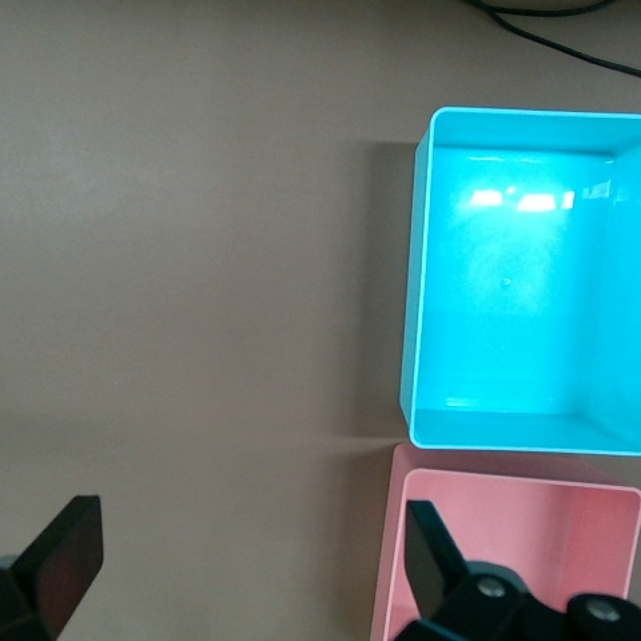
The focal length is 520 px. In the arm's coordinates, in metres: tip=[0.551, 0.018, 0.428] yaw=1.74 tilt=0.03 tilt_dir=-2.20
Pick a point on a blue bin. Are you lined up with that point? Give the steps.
Blue bin: at (411, 307)
Going straight down, the gripper lands at: (287, 339)
Error right in the picture: about 0.130 m
Error up in the picture: about 0.039 m
Picture right, in the arm's axes = (cos(yaw), sin(yaw)) = (cos(1.74), sin(1.74)) = (-0.168, 0.986)
Picture up, in the arm's axes = (-sin(yaw), cos(yaw)) = (-0.986, -0.168)
Move = error right * picture right + error up * picture up = 0.130 * (-0.168, 0.986) + 0.039 * (-0.986, -0.168) = (-0.060, 0.122) m
Target = tip + move = (0.551, 0.018) + (-0.060, 0.122) = (0.491, 0.140) m
Distance to move = sqrt((-0.060)^2 + 0.122^2) = 0.136 m
Lined up (within 0.02 m)? 0.136 >= 0.02, so no
